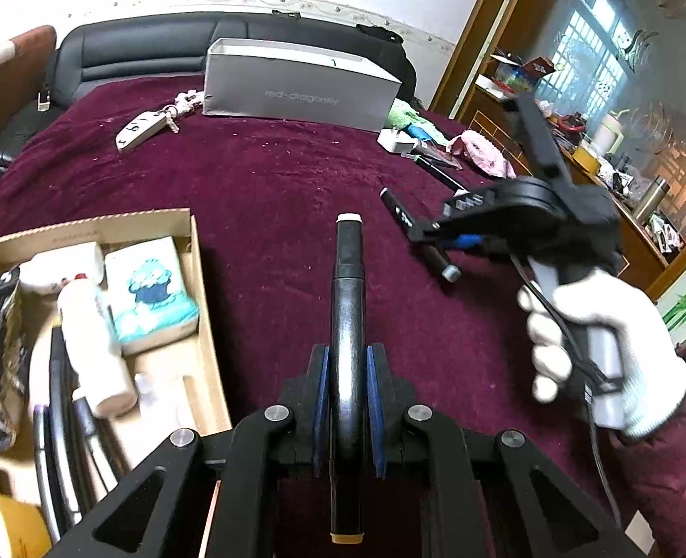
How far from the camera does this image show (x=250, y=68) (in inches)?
12.84

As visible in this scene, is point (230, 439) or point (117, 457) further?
point (117, 457)

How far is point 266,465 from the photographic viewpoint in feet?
0.194

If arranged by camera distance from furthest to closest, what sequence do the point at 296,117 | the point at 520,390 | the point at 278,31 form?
the point at 278,31 → the point at 296,117 → the point at 520,390

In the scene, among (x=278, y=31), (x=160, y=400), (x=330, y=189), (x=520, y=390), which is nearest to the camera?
(x=160, y=400)

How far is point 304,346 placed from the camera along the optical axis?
0.200 m

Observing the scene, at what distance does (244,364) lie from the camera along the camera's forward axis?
179 millimetres

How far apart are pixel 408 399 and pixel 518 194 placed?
0.143 meters

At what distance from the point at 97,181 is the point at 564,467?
1.735ft

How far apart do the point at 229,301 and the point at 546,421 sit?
28.5cm

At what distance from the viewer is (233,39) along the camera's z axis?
402mm

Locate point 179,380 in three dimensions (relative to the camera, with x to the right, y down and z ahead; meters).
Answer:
(-0.096, 0.060, 0.155)

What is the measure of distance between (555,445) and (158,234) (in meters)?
0.368

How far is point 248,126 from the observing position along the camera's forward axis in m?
0.370

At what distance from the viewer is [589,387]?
0.423ft

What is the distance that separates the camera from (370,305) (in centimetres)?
23.9

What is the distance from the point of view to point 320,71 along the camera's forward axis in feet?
1.169

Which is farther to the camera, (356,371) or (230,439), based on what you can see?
(356,371)

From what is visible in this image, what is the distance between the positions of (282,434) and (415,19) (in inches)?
77.07

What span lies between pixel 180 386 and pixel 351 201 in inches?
9.71

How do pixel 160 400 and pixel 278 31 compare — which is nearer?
pixel 160 400

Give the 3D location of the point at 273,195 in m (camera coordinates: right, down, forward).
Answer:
(-0.069, -0.082, 0.291)

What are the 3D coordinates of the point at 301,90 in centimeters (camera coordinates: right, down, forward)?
(-5.8, -26.6, 37.4)
